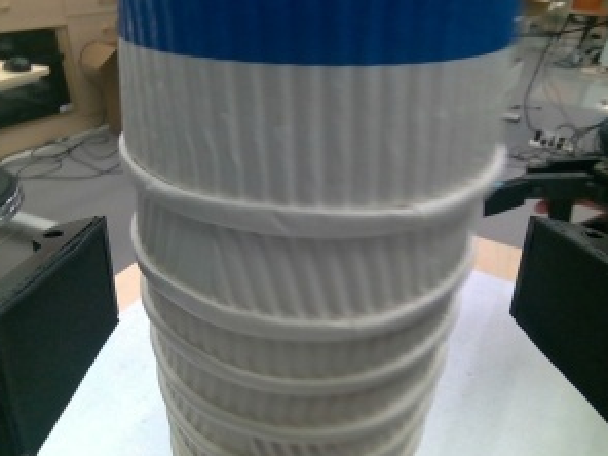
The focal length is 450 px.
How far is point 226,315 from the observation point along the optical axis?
7.9 cm

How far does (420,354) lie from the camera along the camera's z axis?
0.308 ft

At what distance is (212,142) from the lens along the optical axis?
0.067 metres

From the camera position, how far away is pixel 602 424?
38.9 cm

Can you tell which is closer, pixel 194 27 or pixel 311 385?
pixel 194 27

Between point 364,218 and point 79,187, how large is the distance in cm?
222.8

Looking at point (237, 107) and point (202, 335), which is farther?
point (202, 335)

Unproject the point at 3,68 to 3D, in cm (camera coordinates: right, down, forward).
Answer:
(-96.3, -51.0, 135.4)

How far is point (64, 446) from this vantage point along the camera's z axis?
0.337 m

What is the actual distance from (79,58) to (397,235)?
285.2 centimetres

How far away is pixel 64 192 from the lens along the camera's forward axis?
78.17 inches

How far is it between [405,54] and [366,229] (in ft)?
0.084

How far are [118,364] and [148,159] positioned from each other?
1.282 ft

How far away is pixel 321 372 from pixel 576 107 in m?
3.724

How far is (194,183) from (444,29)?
43 millimetres

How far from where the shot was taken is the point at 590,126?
2820 mm

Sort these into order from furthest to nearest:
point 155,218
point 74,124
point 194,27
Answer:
point 74,124 → point 155,218 → point 194,27

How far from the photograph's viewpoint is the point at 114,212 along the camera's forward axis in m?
1.849

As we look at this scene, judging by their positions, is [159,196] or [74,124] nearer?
[159,196]

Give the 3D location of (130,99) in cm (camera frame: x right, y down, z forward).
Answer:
(-3.1, -2.3, 7.7)

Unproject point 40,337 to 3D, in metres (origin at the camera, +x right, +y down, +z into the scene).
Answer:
(-0.041, 0.017, 0.067)

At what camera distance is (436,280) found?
86mm

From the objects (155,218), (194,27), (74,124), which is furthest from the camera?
(74,124)
